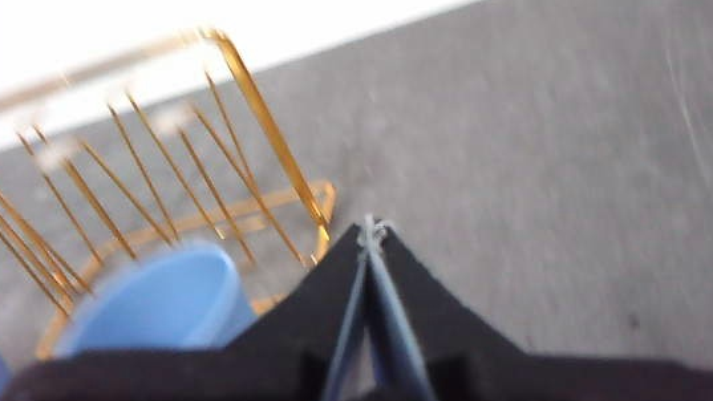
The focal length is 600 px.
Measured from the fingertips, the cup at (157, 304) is 8.8 inches away.
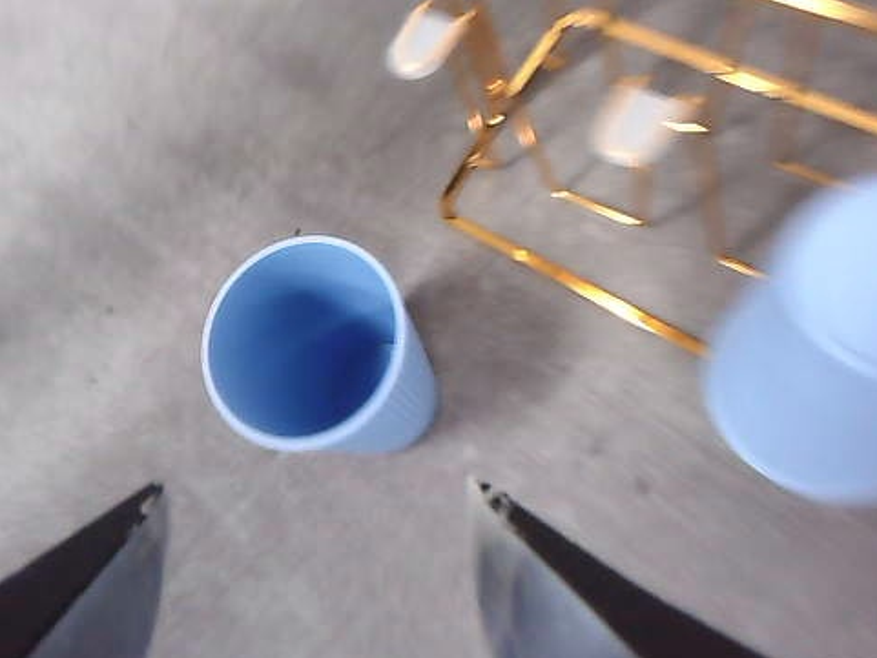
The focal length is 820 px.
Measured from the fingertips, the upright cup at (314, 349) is 10.4 inches away.
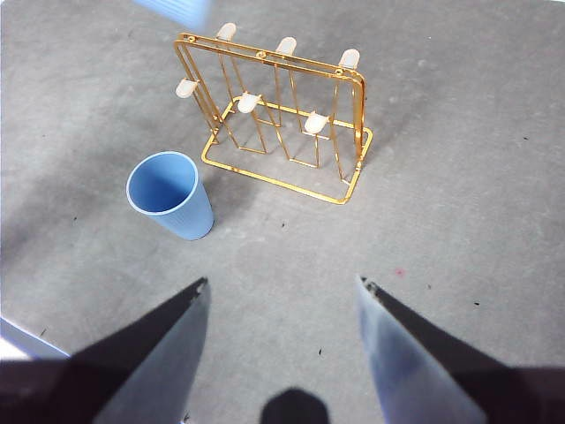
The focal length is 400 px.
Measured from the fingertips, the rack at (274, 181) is 17.3 inches away.
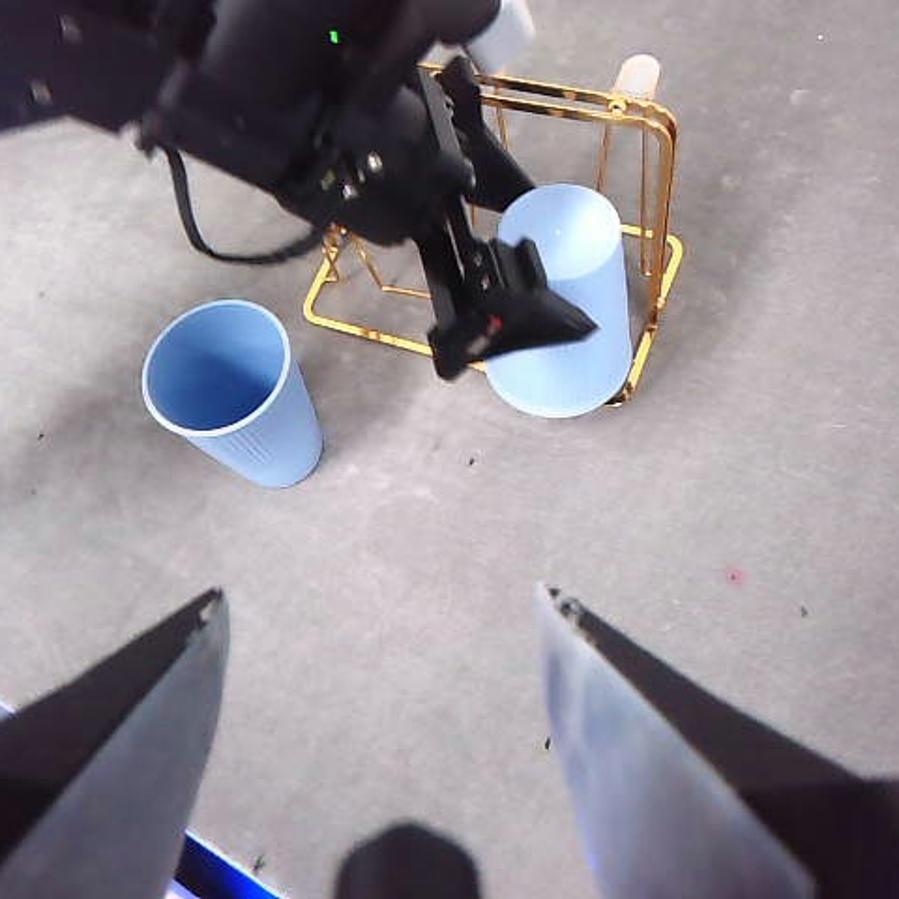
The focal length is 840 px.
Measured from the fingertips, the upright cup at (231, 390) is 16.3 inches away.
